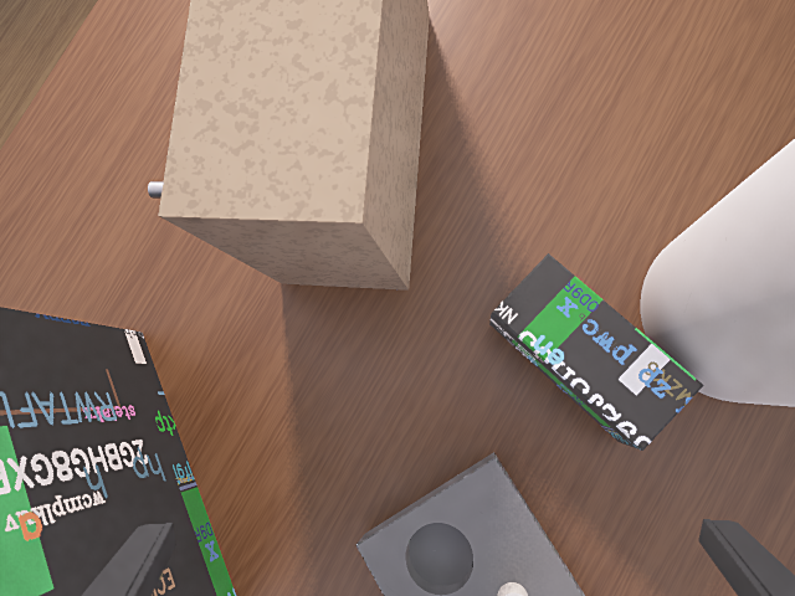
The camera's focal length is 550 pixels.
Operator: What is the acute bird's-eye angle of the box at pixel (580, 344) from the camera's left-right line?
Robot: 44°
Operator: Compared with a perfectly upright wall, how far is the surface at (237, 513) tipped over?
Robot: 90°
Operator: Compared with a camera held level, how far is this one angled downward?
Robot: 77°
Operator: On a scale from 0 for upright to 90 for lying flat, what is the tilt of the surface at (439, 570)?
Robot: 90°
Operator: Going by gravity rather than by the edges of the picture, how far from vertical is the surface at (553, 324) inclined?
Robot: 90°
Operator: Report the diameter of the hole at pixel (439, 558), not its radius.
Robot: 24 mm
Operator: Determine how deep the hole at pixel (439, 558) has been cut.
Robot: 10 mm
